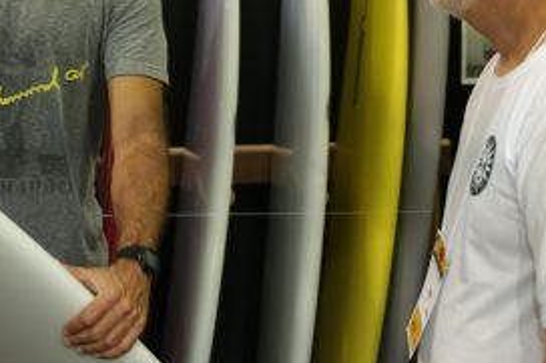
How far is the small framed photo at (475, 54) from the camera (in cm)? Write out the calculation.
Edge pixels: (466, 23), (465, 86)
Physical size: about 11.9 cm
Apparent size = sqrt((466 - 465)^2 + (86 - 23)^2) = 63 px
Focal length: about 1080 px
Depth = focal length * physical size / apparent size = 1080 * 11.9 / 63 = 204.0 cm
